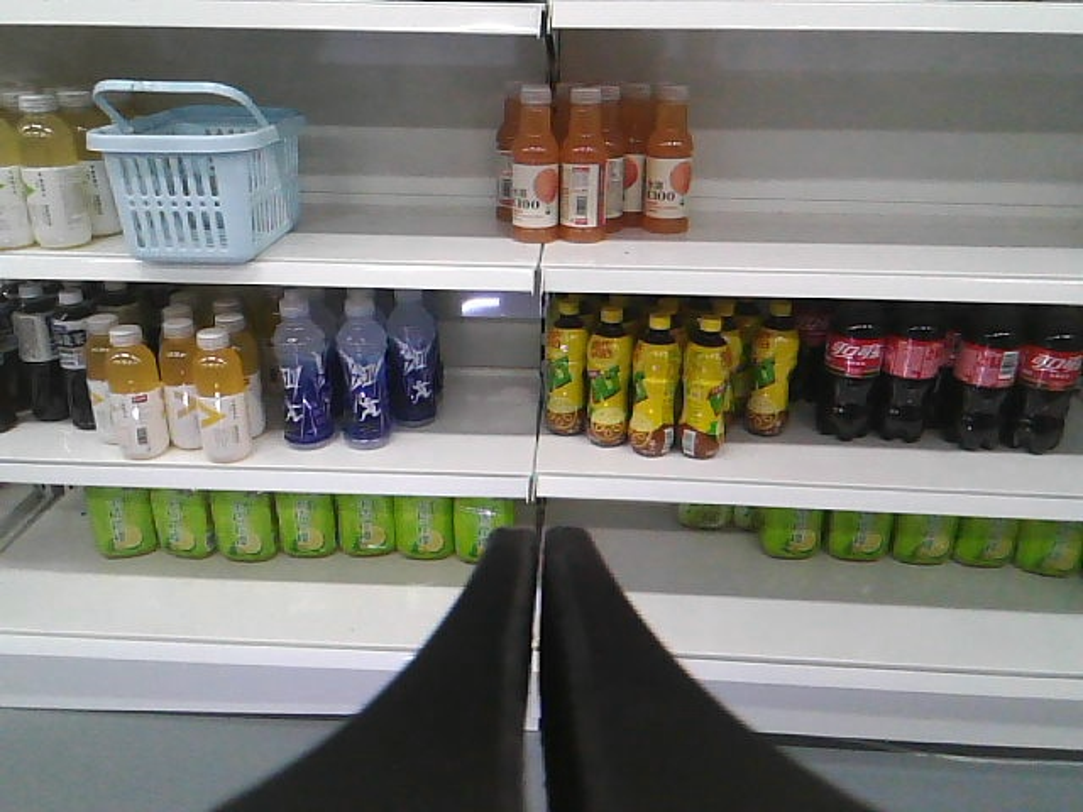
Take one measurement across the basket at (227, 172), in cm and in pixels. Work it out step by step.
Actual span ~ 24.1 cm
Edge pixels: (107, 169), (297, 175)
Span in pixels = sqrt((297 - 107)**2 + (175 - 169)**2) = 190 px
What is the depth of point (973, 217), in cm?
127.9
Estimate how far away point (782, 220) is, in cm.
125.3
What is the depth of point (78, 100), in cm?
106.8
